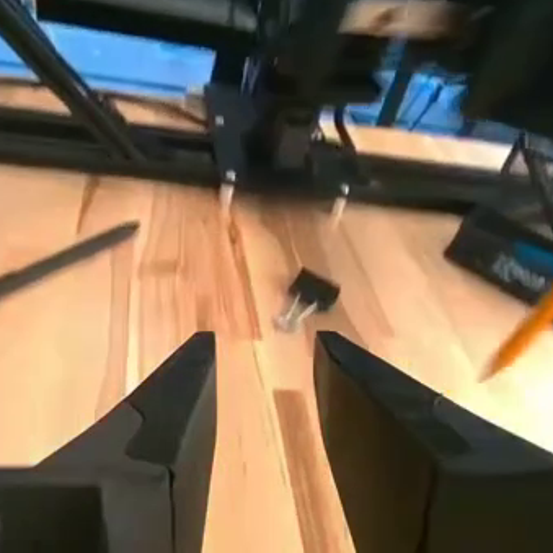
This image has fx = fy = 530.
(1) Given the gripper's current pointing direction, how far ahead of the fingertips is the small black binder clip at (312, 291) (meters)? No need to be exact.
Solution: approx. 0.25 meters
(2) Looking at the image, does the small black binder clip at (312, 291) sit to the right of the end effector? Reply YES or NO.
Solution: YES
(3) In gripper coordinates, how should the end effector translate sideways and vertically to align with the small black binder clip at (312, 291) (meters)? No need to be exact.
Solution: 0.05 meters to the right and 0.10 meters down
